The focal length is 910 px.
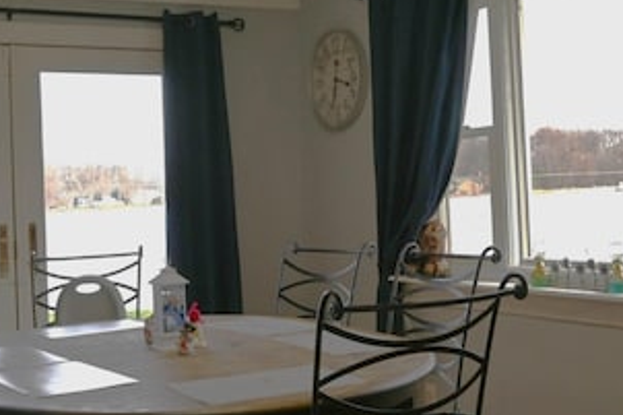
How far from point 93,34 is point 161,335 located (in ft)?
7.85

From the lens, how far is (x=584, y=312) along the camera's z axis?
331cm

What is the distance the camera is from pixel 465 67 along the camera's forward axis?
381 centimetres

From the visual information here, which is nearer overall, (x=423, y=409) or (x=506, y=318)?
(x=423, y=409)

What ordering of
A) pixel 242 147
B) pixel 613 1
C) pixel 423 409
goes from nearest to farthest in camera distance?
pixel 423 409 < pixel 613 1 < pixel 242 147

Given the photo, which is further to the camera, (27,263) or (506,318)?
(27,263)

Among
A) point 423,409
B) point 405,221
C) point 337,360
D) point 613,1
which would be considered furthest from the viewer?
point 405,221

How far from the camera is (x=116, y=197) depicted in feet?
15.4

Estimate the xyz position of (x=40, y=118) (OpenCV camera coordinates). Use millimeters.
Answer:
(-1340, -438, 4466)

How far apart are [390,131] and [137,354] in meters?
1.96

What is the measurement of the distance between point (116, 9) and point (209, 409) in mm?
3218

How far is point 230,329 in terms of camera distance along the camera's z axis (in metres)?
2.97

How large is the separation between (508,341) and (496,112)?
0.94 m

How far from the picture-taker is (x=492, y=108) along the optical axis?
3832 mm

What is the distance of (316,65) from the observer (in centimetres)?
488

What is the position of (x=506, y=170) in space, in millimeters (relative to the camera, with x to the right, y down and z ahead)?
(804, -154, 3772)

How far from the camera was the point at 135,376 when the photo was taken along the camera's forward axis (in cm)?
222

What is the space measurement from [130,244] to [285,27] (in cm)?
147

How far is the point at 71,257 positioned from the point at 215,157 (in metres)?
0.92

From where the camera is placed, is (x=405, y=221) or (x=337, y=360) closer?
(x=337, y=360)

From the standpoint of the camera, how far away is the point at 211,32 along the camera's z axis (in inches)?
187

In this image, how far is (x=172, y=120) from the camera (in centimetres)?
468

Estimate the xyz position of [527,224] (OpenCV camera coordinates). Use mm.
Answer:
(884, 67, 3758)
